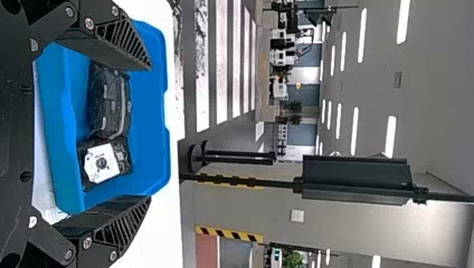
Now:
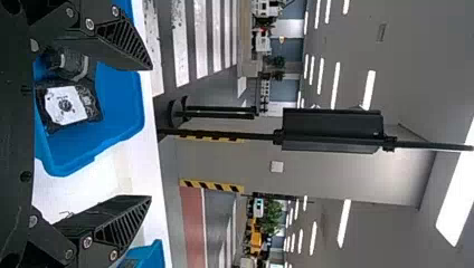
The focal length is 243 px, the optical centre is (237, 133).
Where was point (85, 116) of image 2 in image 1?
[118, 172]
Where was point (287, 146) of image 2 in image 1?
[308, 195]
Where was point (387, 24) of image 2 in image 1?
[402, 72]
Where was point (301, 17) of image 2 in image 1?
[316, 65]
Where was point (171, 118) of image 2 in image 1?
[191, 163]
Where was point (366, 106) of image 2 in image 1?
[389, 153]
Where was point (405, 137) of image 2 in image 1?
[437, 188]
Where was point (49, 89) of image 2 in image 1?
[89, 150]
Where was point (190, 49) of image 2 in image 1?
[211, 96]
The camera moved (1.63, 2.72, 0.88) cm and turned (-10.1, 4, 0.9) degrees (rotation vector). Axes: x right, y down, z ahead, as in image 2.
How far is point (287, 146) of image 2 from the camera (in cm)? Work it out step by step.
In image 1: (308, 195)
Lens distortion: small
With the camera's turn undone = (308, 195) rotated by (10.1, -4, -0.9) degrees = (289, 149)
Parallax in y = 149 - 146 = 3 px, too small to triangulate
Estimated depth: about 189.1 cm
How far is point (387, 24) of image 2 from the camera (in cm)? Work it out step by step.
In image 1: (402, 72)
Lens distortion: small
With the camera's turn undone = (402, 72) rotated by (10.1, -4, -0.9) degrees = (386, 25)
Parallax in x = 386 - 387 = -1 px, too small to triangulate
Estimated depth: about 363.9 cm
